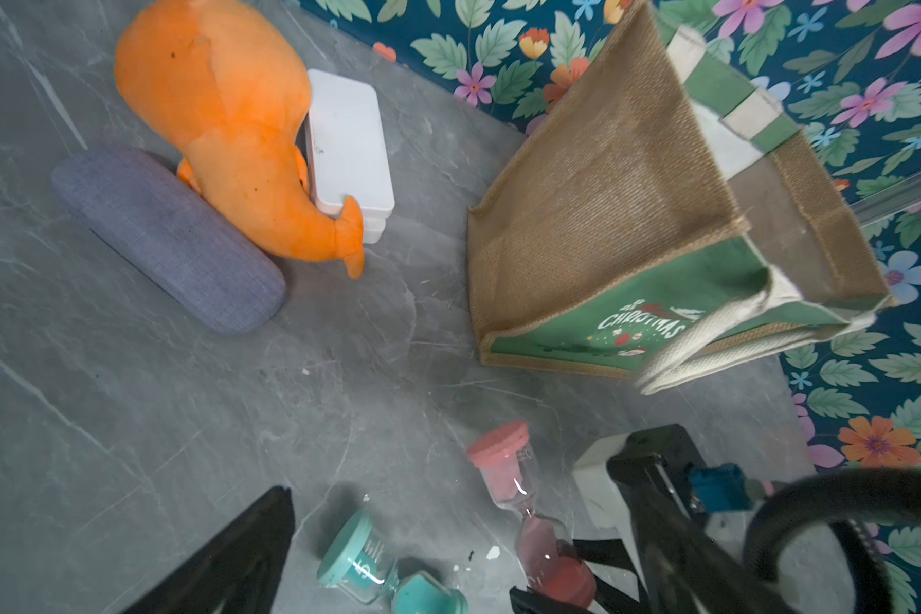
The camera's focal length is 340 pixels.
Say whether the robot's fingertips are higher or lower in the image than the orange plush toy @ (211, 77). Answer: lower
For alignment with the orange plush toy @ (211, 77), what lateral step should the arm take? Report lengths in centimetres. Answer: left 17.5
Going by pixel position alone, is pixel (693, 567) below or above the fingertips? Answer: below
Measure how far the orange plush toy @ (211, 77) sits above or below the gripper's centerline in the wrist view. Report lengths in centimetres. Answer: up 11.4
